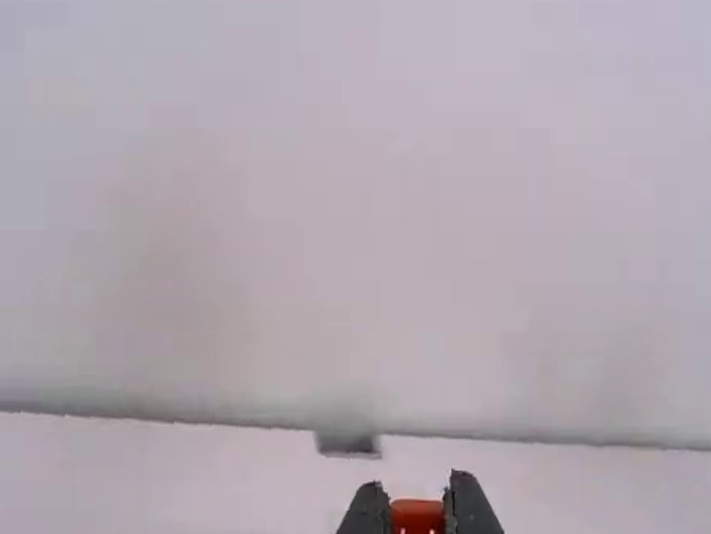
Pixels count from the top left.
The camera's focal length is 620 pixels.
So how far away from us is the surface at (x=702, y=18) in this picture?
(A) 45.6 cm
(B) 64.0 cm
A
distance camera the surface at (x=43, y=118)
(A) 42.5 cm
(B) 25.8 cm
(C) 70.1 cm
A
From the camera, how far is the surface at (x=632, y=151)?
(A) 119.3 cm
(B) 51.3 cm
(C) 78.2 cm
(D) 182.0 cm
B
So how far away from us is the surface at (x=309, y=209) in this picture?
(A) 26.4 cm
(B) 49.4 cm
(C) 92.6 cm
B
How far away from the viewer does the surface at (x=510, y=181) sit?
(A) 90.2 cm
(B) 159.3 cm
(C) 281.4 cm
(D) 51.0 cm
D
How much is the distance from the surface at (x=520, y=78) to the surface at (x=43, y=118)?
(A) 33.2 cm
(B) 20.7 cm
A
